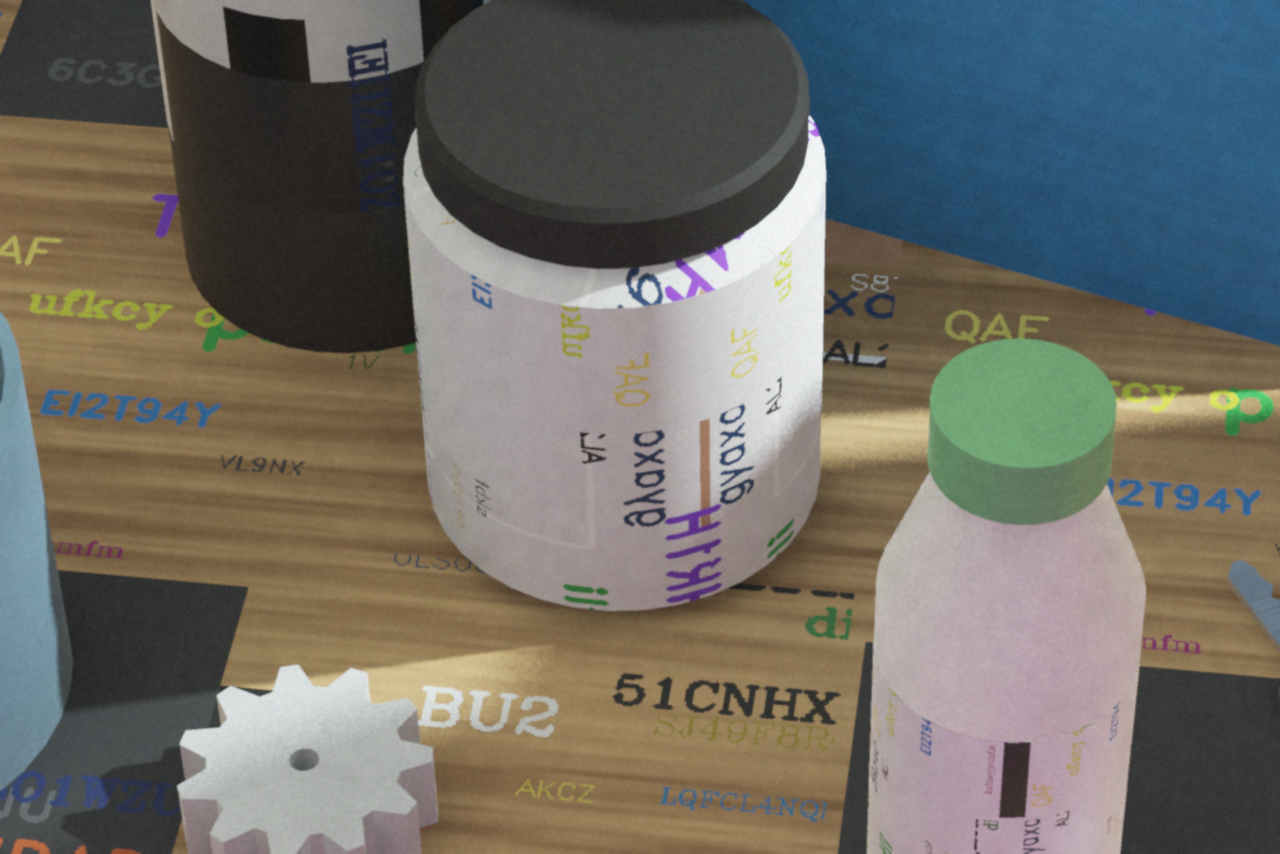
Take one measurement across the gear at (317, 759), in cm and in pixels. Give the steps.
Actual span: about 4.8 cm
Endpoints: (182, 759), (433, 759)
Span in pixels = 433 - 182 = 251 px
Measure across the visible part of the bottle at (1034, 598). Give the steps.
Actual span: about 4.5 cm
Endpoints: (876, 594), (1144, 602)
Span in pixels = sqrt((1144 - 876)^2 + (602 - 594)^2) = 268 px
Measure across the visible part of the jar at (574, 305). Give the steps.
Actual span: about 8.0 cm
Endpoints: (413, 305), (822, 305)
Span in pixels = 822 - 413 = 409 px
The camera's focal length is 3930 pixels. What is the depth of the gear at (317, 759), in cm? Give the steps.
Depth = focal length * actual span / span in pixels = 3930 * 4.8 / 251 = 75.2 cm
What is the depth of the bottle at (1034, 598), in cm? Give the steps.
Depth = focal length * actual span / span in pixels = 3930 * 4.5 / 268 = 66.0 cm
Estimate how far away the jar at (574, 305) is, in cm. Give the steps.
Depth = focal length * actual span / span in pixels = 3930 * 8.0 / 409 = 76.9 cm
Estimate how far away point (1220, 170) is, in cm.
82.1
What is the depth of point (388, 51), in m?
0.795
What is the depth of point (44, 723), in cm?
76.9
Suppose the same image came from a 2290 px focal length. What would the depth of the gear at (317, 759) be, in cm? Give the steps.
Depth = focal length * actual span / span in pixels = 2290 * 4.8 / 251 = 43.8 cm
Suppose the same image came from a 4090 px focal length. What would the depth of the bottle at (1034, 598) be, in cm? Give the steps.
Depth = focal length * actual span / span in pixels = 4090 * 4.5 / 268 = 68.7 cm
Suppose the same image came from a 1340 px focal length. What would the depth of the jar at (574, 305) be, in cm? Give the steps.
Depth = focal length * actual span / span in pixels = 1340 * 8.0 / 409 = 26.2 cm
